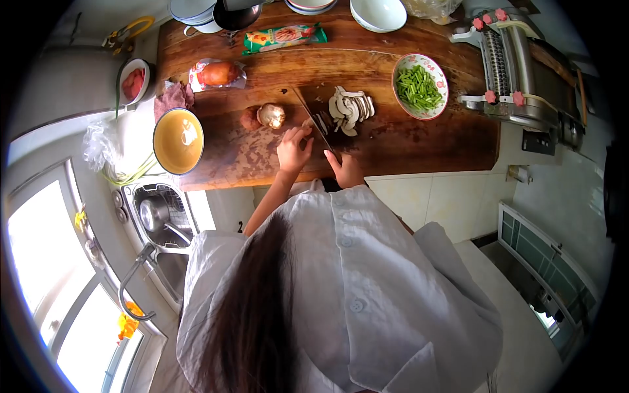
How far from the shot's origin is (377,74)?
44.7cm

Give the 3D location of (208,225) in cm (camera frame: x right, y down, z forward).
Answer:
(-37.4, 12.0, 64.6)

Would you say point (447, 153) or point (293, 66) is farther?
point (447, 153)

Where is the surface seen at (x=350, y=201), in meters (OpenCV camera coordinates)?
(0.055, 0.013, 0.294)

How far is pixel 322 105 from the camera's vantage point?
0.47 metres

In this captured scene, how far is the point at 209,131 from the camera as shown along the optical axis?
483 millimetres

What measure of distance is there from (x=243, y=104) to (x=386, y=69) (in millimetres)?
390

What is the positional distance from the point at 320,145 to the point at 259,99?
7.86 inches

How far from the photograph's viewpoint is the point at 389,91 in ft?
1.53

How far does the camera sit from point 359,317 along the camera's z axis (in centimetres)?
14.8

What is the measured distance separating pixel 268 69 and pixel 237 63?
0.270ft

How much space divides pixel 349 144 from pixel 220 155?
0.35m

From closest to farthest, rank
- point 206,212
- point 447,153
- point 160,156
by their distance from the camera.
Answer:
point 160,156 → point 447,153 → point 206,212

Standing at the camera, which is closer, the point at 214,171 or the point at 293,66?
the point at 293,66

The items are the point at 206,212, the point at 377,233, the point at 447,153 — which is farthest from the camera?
the point at 206,212

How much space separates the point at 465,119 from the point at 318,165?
0.52 meters

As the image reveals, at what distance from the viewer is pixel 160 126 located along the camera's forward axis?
1.278 ft

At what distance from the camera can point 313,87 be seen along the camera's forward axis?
1.497ft

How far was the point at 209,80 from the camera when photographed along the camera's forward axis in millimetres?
383

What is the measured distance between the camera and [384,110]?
1.567ft

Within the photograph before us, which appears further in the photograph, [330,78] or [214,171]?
[214,171]

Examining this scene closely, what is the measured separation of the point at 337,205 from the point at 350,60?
1.270ft

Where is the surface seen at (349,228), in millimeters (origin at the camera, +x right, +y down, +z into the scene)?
(45, 43, 238)
